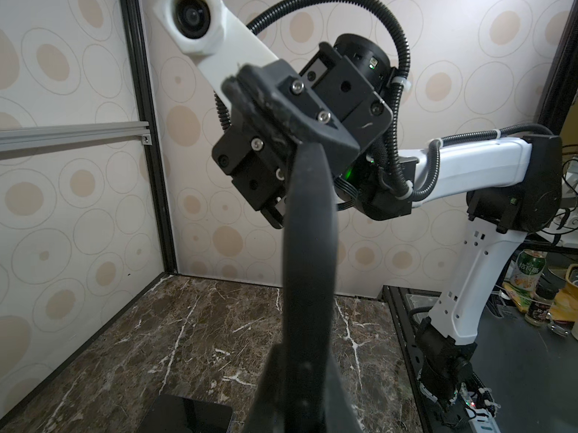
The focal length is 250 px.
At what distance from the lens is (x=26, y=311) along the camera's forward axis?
495 millimetres

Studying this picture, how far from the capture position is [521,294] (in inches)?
29.15

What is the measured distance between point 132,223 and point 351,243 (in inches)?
25.16

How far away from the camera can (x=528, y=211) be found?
317mm

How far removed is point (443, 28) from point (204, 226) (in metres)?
0.804

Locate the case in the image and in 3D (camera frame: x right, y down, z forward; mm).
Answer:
[188, 419], at (-172, 326, 433)

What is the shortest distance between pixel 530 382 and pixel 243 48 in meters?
0.765

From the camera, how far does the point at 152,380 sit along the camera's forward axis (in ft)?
1.652

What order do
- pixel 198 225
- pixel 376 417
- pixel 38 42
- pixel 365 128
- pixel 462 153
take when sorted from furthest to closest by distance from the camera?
1. pixel 198 225
2. pixel 38 42
3. pixel 376 417
4. pixel 462 153
5. pixel 365 128

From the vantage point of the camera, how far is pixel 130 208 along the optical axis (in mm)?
710

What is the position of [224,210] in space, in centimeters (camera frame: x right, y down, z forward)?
(-20.4, -1.9, 79.3)

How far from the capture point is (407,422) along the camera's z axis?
0.435 metres

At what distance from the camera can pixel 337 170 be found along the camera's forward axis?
12.9 cm

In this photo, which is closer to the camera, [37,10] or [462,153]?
[462,153]

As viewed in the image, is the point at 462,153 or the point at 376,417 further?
the point at 376,417

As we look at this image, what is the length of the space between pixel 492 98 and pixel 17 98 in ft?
3.169

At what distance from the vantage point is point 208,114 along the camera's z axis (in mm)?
701

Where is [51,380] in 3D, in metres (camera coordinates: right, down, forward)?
(-0.475, 0.308, 0.517)
